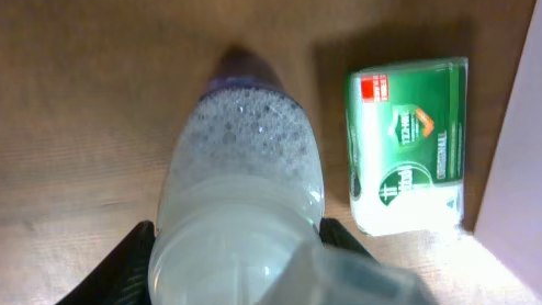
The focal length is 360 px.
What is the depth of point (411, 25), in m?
0.188
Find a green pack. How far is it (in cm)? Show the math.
Position in the image: (406, 97)
Endpoints: (348, 146), (463, 146)
Size in the image = 463 - 348 = 115 px
Actual size: about 5.6 cm
Distance from the camera = focal length * actual size / size in the image = 360 * 5.6 / 115 = 17.5 cm
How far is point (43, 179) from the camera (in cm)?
20.7
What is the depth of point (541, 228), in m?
0.170
